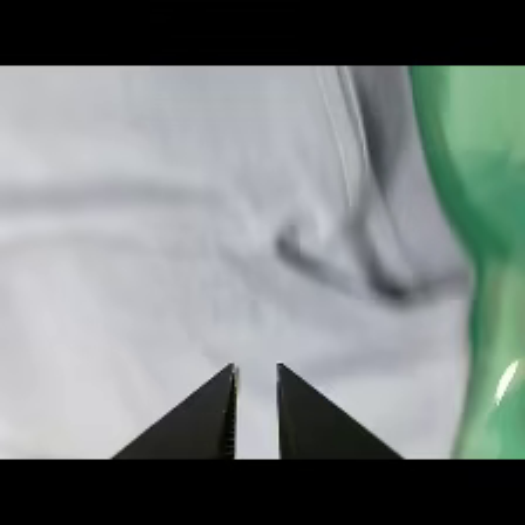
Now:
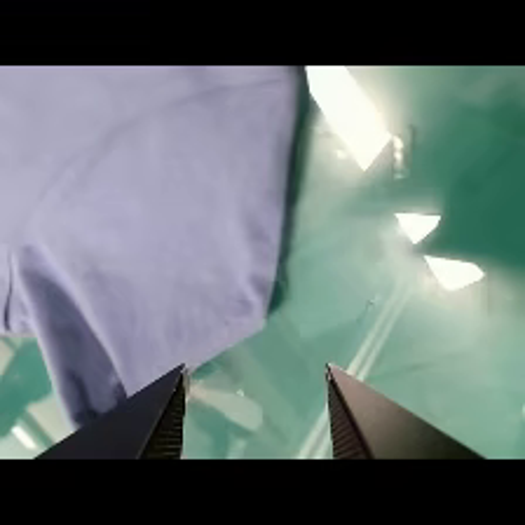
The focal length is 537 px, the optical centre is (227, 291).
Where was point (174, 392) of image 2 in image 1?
on the gripper
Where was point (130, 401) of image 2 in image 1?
on the gripper
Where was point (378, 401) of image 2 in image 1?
on the gripper
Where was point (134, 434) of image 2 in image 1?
on the gripper
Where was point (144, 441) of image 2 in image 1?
on the gripper
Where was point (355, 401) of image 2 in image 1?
on the gripper
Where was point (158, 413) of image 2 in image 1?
on the gripper
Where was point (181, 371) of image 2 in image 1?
on the gripper
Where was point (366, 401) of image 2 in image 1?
on the gripper
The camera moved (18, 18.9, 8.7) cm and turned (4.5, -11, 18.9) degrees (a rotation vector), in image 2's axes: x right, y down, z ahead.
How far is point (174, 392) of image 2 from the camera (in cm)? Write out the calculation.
Match in image 1: it moves with the camera, so can't triangulate
Estimated depth ~ 17.6 cm
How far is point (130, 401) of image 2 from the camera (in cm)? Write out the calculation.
Match in image 1: it moves with the camera, so can't triangulate
Estimated depth ~ 16.3 cm
